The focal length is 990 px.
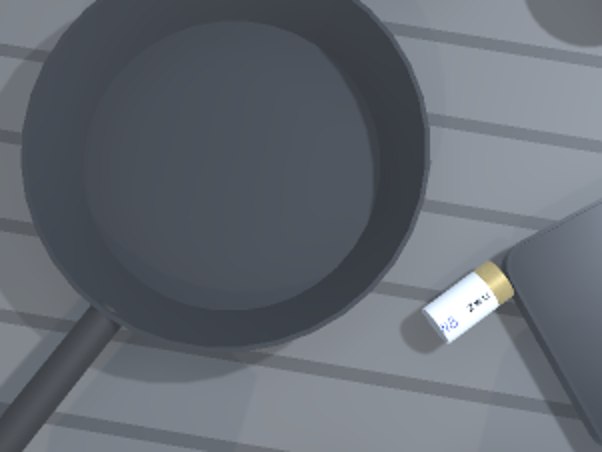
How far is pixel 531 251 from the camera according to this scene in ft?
2.005

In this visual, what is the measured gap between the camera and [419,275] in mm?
613

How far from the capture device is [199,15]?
63.2 cm

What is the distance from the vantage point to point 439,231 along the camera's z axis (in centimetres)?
61.7

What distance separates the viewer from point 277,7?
2.048 feet
